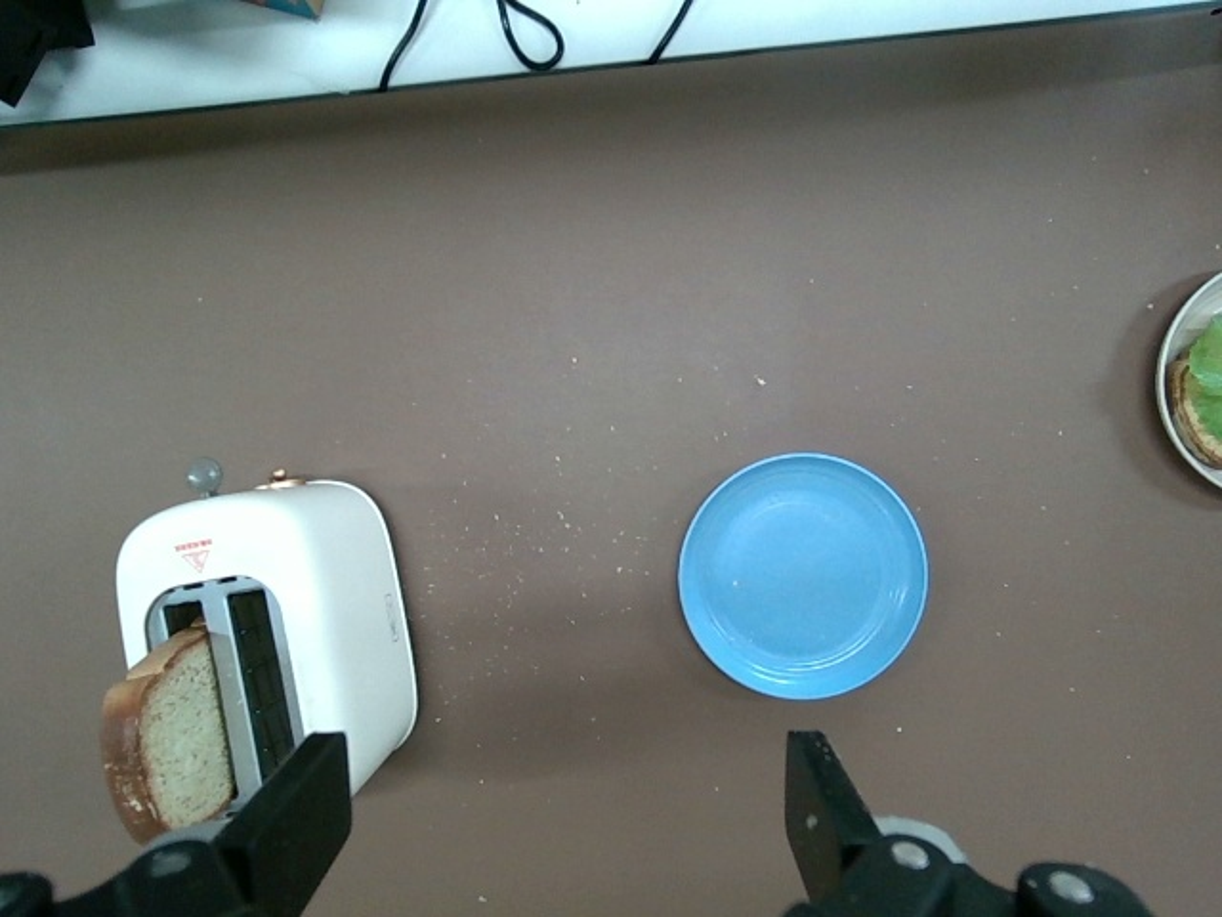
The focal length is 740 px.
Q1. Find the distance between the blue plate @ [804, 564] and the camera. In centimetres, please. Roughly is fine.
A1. 60 cm.

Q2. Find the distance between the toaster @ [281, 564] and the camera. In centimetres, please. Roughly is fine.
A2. 46 cm.

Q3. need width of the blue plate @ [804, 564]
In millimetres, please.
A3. 198 mm.

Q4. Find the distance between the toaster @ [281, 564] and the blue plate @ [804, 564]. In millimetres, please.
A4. 391 mm.

